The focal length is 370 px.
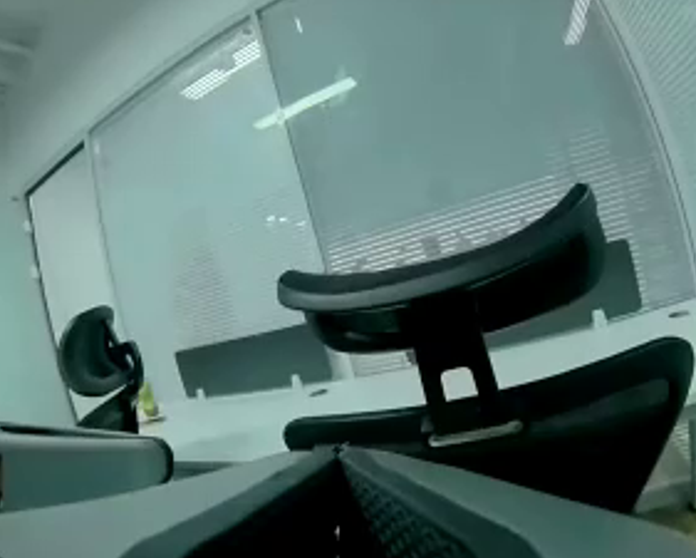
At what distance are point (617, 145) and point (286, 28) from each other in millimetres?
1381

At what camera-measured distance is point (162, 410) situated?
1652 mm

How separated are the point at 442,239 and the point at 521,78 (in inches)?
25.04

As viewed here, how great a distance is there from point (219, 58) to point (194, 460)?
5.483 ft

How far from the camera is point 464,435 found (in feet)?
1.16

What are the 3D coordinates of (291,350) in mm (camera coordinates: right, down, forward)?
(-236, 301, 1538)

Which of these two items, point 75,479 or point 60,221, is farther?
point 60,221

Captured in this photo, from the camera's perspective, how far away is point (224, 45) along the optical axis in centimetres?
152.5

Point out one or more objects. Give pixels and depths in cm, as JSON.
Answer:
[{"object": "headrest", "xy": [444, 281], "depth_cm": 30.2}]

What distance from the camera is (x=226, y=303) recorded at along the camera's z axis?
1649 mm

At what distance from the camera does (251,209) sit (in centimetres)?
155.4

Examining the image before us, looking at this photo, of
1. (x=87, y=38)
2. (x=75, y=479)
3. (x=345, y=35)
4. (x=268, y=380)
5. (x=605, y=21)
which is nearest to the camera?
(x=75, y=479)

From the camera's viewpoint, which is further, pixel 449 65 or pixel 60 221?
pixel 60 221

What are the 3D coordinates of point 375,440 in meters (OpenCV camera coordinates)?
(0.032, 0.185, 0.413)

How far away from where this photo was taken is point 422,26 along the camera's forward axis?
1.23 metres

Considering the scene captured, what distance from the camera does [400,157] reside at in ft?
4.32

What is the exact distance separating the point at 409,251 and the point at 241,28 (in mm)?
1281

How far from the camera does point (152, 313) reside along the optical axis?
1.83 metres
